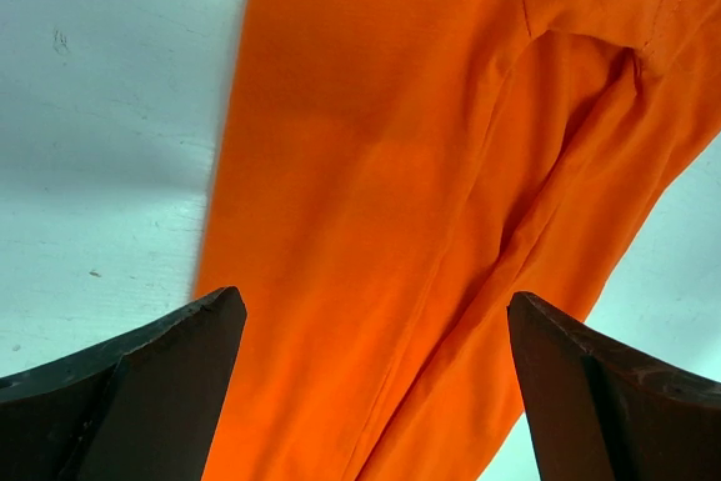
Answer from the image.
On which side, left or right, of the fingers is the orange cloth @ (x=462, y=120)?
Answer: right
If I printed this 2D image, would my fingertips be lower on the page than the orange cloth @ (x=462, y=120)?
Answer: yep
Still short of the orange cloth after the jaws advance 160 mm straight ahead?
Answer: nope
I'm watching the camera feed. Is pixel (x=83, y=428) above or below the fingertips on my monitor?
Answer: below
